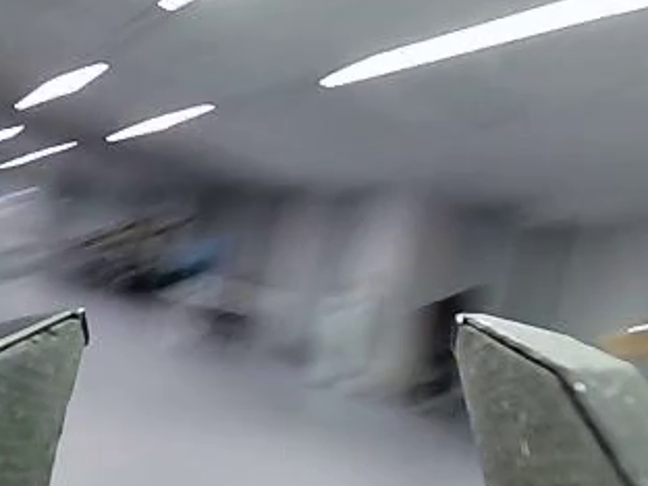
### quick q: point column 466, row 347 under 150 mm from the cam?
yes

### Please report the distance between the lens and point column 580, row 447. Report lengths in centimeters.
6.4 cm

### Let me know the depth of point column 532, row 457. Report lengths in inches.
2.9 in

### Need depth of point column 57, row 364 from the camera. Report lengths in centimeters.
8.8 cm

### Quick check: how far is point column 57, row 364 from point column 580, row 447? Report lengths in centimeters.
6.9 cm

